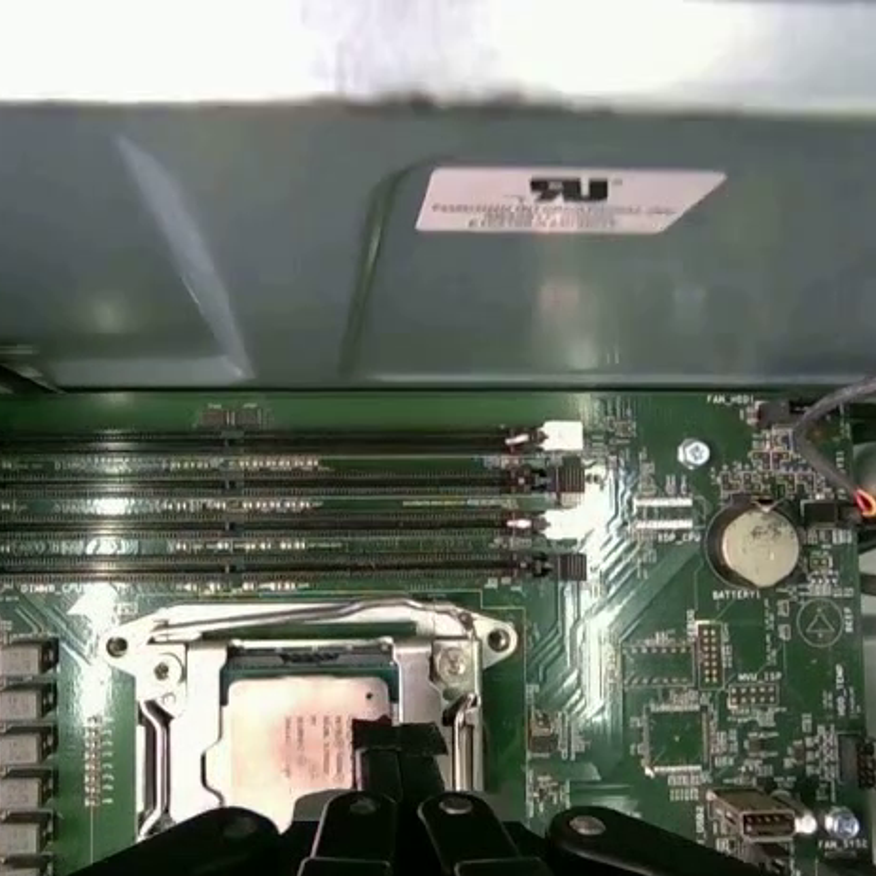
Give your best guess for how wide the coin battery seen at column 750, row 549 is.
2.3 centimeters
What's the depth of the cpu cover seen at column 171, row 727 in this frame?
17.7 centimeters
